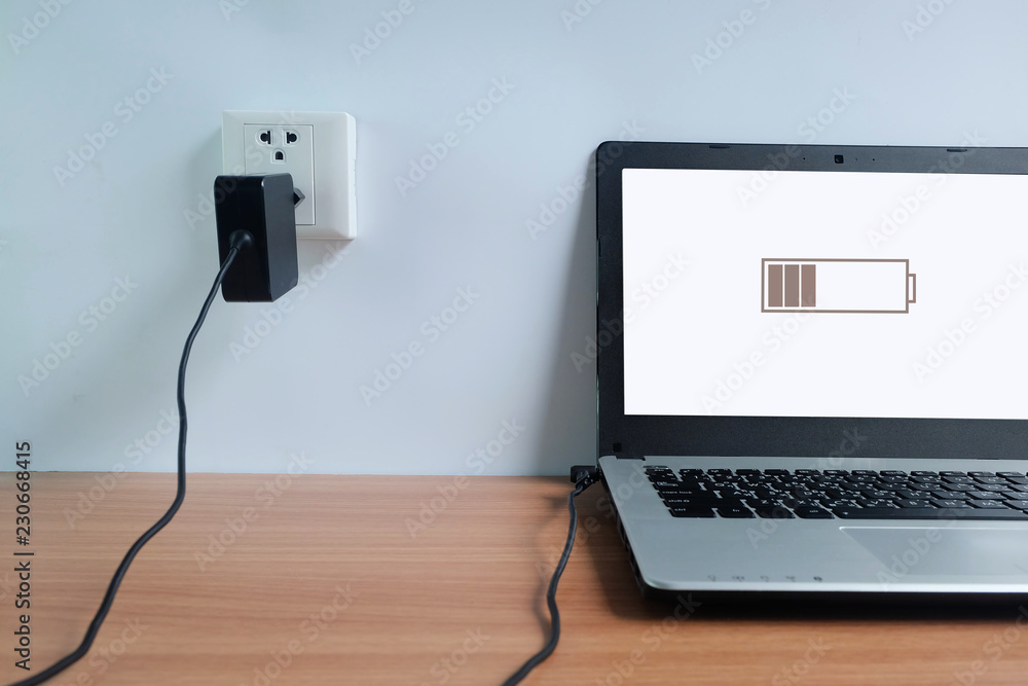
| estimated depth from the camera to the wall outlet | 20.3 inches |
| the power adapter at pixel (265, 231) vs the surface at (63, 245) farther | the surface at (63, 245) |
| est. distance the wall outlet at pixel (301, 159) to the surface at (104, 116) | 5.6 inches |
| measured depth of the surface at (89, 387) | 21.1 inches |
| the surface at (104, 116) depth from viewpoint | 20.6 inches |
